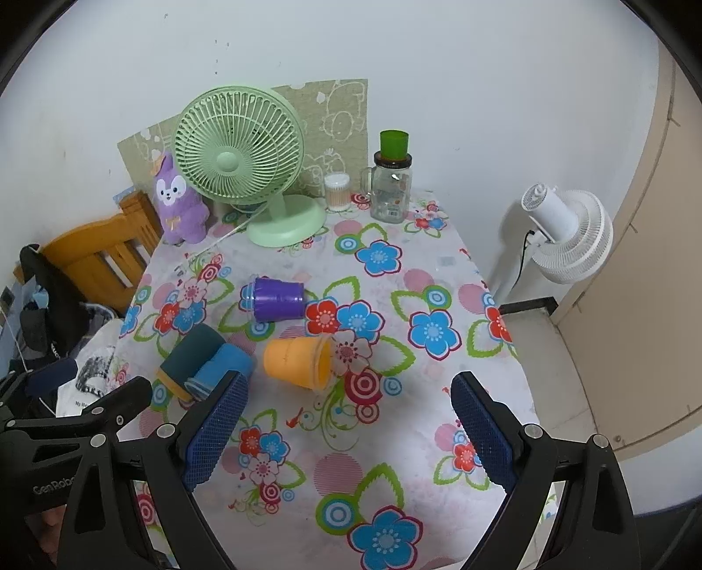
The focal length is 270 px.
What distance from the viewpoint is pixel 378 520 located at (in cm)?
23.4

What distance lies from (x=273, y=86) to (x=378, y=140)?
26.3cm

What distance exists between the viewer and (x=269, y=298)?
366 millimetres

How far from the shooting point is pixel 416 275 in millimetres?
456

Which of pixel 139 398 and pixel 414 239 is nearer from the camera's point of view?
pixel 139 398

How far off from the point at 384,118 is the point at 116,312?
112.9 cm

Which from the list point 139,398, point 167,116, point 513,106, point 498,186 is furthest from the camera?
point 498,186

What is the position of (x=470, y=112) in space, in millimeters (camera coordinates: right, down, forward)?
(284, -439, 474)

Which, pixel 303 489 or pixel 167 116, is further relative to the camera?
pixel 167 116

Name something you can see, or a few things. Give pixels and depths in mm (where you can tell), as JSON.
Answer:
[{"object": "orange cup", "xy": [296, 362], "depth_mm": 302}, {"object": "blue cup", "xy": [222, 368]}, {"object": "purple cup", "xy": [279, 298], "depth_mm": 370}]

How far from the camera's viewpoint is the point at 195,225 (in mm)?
522

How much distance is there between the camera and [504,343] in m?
0.365

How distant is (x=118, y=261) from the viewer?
614mm

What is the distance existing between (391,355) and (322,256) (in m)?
0.229

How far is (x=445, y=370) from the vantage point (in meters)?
0.348

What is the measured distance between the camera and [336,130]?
19.81 inches

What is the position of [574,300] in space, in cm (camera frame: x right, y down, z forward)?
(112.1, 0.1, 100.0)

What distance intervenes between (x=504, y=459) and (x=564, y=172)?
95.0 centimetres
